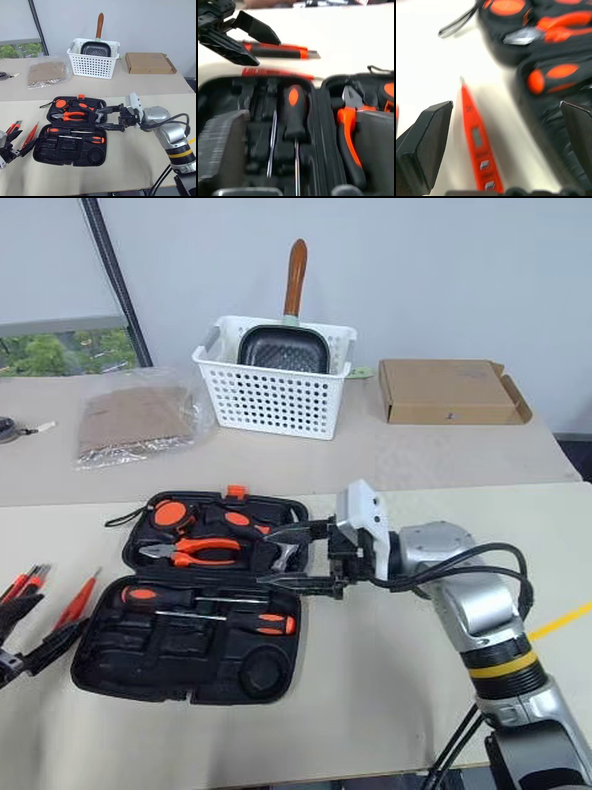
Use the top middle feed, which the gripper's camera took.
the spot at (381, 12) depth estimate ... 68.6 cm.
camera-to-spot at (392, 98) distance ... 28.3 cm.
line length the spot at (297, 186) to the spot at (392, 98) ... 15.0 cm.
